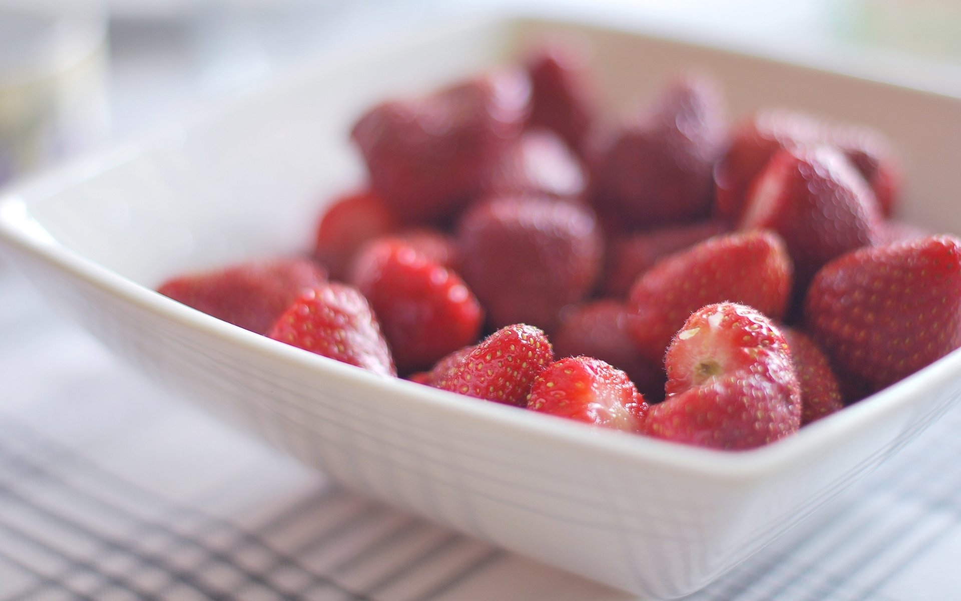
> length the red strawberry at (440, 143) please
4.2 centimetres
